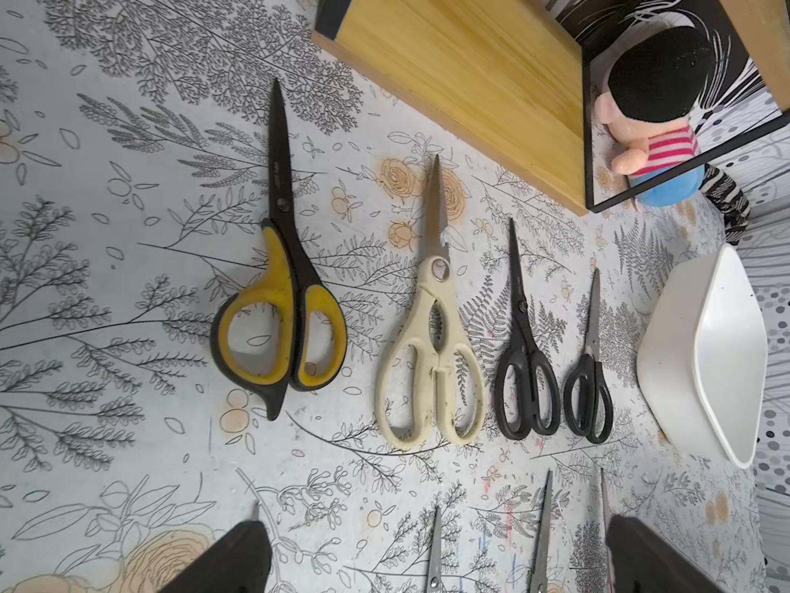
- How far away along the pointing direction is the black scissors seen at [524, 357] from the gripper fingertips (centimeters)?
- It's 18.9 centimeters.
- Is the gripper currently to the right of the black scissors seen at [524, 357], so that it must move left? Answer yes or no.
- No.
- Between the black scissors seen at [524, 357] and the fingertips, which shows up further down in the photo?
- The fingertips are further down in the photo.
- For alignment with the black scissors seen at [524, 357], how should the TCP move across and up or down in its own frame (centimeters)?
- You'd move 7.5 centimeters to the right and 6.5 centimeters down.
